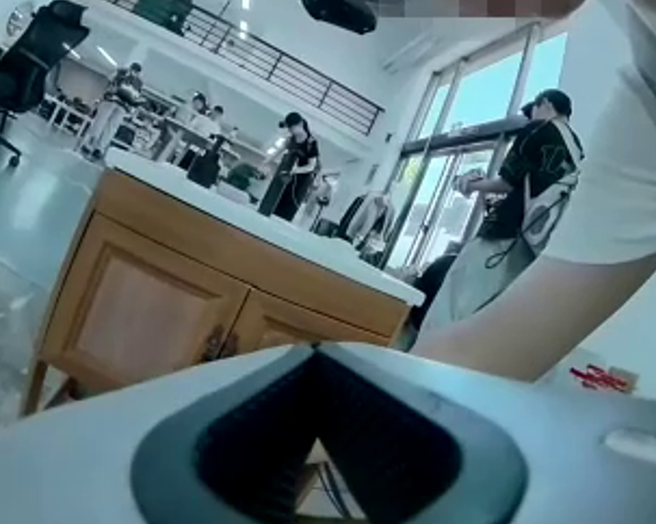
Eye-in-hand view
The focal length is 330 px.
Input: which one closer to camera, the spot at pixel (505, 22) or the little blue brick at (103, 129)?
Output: This image doesn't seem to have a little blue brick in it.
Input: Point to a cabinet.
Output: (178, 302)
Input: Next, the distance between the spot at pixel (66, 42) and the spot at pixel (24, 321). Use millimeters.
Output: It comes to 1851 mm.
